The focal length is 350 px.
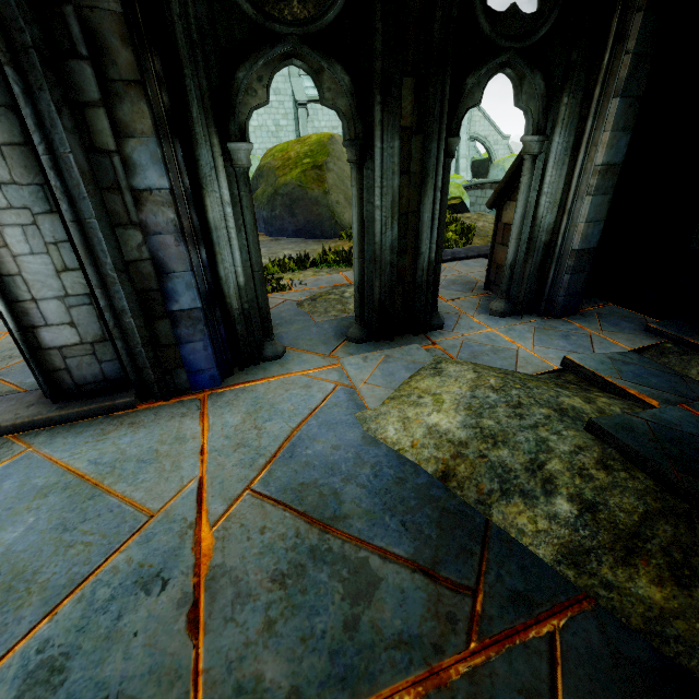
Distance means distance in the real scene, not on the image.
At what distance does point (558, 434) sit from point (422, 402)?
1.07 meters

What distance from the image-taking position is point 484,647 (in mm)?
1679

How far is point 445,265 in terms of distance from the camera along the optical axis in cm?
733

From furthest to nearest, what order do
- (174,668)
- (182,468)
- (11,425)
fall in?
(11,425) → (182,468) → (174,668)

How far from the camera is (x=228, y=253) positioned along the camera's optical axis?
341 cm

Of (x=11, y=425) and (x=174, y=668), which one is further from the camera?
(x=11, y=425)

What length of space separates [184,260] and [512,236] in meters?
3.97

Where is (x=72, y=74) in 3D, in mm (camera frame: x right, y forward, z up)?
(-1812, 2287, 1798)

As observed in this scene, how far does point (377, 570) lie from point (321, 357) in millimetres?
2486

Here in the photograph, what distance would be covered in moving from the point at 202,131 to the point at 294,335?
8.04 ft

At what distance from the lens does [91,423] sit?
3227 mm

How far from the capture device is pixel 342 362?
13.2 ft

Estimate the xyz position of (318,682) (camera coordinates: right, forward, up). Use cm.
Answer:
(-14, 159, -151)

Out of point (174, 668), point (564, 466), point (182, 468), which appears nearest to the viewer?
point (174, 668)

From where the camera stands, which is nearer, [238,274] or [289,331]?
[238,274]

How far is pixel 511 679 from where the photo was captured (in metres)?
1.57

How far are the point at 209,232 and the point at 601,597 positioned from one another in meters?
3.79

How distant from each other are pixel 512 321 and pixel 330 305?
266 centimetres

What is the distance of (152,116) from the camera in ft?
8.45

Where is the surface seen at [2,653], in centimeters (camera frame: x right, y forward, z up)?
(-170, 172, -149)

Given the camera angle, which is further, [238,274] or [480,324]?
[480,324]

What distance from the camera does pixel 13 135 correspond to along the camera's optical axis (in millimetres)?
2402

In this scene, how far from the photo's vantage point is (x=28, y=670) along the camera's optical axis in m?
1.66
